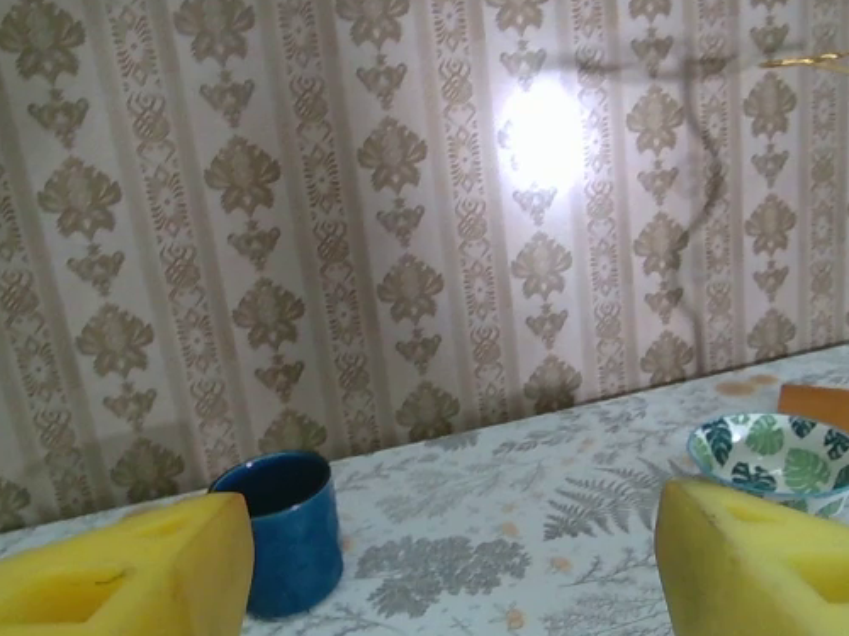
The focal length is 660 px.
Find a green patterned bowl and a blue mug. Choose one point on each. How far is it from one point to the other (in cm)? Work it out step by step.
Green patterned bowl: pixel (778, 460), depth ≈ 53.2 cm
Blue mug: pixel (279, 528), depth ≈ 43.3 cm
Difference across the image ≈ 38.0 cm
Depth difference = 53.2 - 43.3 = 9.9 cm
Straight-line distance = sqrt(difference across the image^2 + depth difference^2) = sqrt(38.0^2 + 9.9^2) = 39.3 cm
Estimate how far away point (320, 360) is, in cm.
66.3
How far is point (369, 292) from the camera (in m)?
0.661
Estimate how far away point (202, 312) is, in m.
0.627
